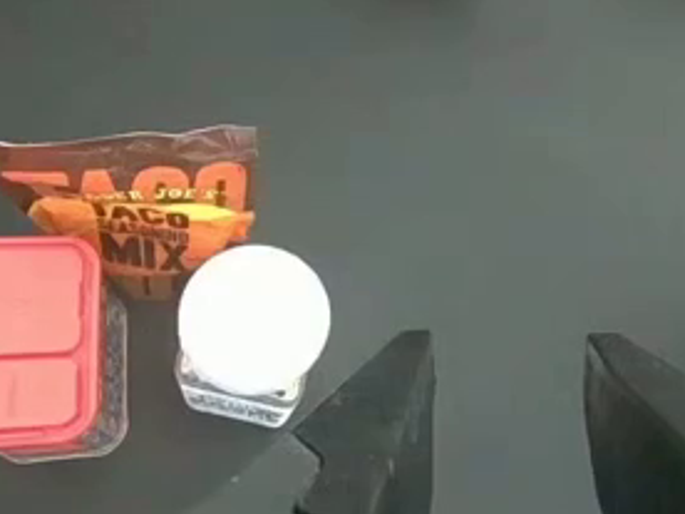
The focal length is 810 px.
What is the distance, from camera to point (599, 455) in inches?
3.72

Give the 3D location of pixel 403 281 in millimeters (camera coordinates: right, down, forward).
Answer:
(29, 11, 369)

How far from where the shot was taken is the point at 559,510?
1.140 ft

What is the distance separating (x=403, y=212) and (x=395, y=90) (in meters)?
0.06

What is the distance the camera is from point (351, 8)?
40.8 centimetres

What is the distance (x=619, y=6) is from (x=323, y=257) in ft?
0.73

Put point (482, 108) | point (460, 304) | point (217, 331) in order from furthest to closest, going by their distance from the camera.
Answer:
1. point (482, 108)
2. point (460, 304)
3. point (217, 331)

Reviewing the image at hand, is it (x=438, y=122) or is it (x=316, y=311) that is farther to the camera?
(x=438, y=122)

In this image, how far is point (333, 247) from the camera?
0.37 meters

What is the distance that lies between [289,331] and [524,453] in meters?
0.15

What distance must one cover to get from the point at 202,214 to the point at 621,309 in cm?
21.1

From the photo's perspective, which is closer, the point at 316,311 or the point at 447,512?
the point at 316,311

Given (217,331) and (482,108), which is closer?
(217,331)

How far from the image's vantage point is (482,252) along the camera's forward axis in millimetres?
379

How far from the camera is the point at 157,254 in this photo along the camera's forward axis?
30.8cm

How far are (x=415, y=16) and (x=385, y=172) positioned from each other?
90 mm

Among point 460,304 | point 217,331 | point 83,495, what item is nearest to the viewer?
point 217,331

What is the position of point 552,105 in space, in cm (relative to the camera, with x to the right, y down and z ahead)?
(10.9, -7.9, 40.8)

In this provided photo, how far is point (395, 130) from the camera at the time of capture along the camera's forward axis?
0.39 meters

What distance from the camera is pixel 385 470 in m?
0.07

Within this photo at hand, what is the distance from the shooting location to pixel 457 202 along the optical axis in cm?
38.5

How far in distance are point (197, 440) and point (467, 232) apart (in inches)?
5.99

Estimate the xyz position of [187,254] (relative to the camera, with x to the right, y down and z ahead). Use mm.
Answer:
(-57, -1, 309)
